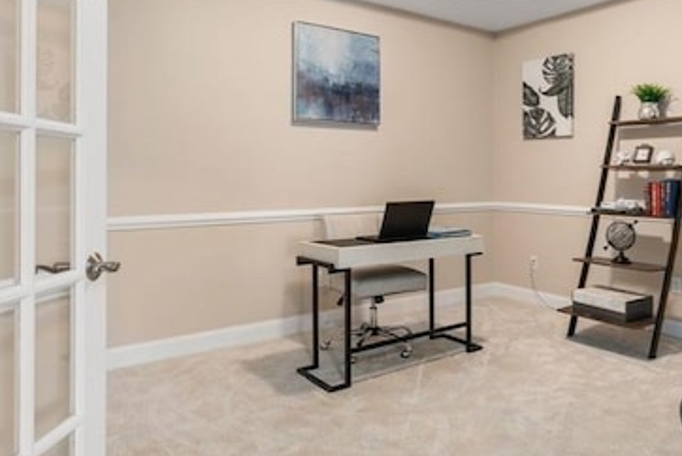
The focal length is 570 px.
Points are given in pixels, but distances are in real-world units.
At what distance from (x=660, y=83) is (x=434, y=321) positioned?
2227mm

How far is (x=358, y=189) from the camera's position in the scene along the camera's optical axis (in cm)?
421

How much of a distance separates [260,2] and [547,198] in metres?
2.57

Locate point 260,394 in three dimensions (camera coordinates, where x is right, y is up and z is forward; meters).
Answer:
(-0.36, -0.80, 3.00)

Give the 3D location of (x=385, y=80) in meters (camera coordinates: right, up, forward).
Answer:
(0.34, 1.12, 4.26)

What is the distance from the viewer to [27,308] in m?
1.27

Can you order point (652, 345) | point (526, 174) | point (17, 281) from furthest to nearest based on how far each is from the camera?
1. point (526, 174)
2. point (652, 345)
3. point (17, 281)

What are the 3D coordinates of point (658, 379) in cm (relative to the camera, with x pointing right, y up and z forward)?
(167, -80, 283)

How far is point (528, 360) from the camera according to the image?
324cm

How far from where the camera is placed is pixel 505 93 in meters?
4.72

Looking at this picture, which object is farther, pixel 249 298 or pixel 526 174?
pixel 526 174

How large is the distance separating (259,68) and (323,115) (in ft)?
1.71

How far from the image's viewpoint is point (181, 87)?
3.56 m

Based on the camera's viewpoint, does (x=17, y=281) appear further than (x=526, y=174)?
No

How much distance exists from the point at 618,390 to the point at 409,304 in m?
1.93

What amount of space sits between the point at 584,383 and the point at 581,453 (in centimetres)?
75

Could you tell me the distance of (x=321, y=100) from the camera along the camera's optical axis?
3.97 meters

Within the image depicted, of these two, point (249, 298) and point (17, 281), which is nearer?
point (17, 281)

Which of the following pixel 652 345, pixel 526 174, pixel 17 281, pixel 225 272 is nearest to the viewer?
pixel 17 281

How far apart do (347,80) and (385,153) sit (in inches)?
24.3

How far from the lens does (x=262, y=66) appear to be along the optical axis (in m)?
3.78

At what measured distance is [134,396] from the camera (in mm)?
3075

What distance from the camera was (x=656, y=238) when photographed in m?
3.55
